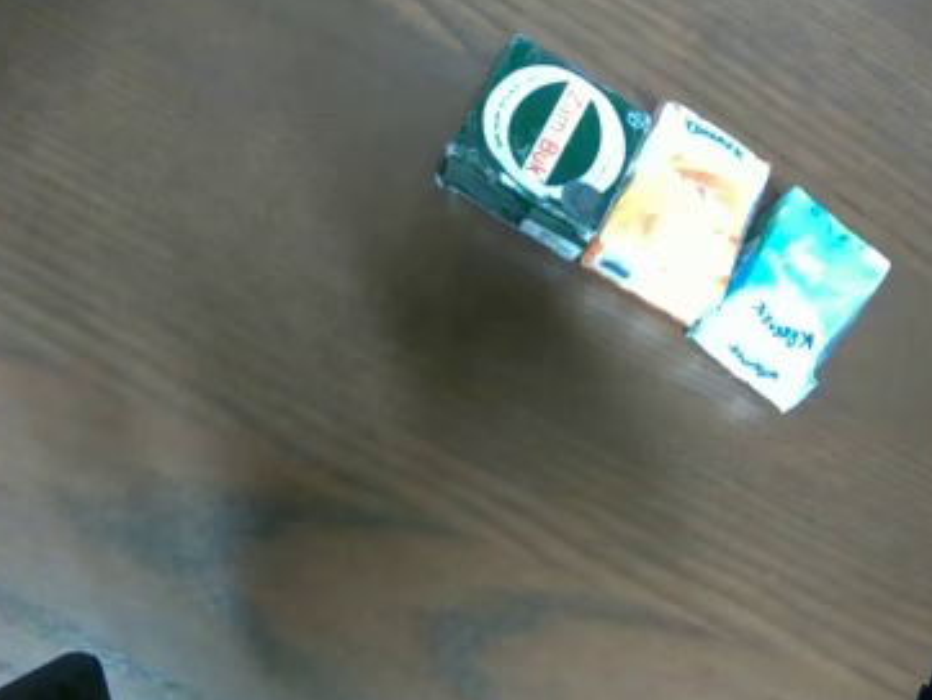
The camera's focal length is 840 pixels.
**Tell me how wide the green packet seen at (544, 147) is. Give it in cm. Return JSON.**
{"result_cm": 6.0}

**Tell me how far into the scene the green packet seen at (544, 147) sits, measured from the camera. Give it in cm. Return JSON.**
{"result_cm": 30.6}

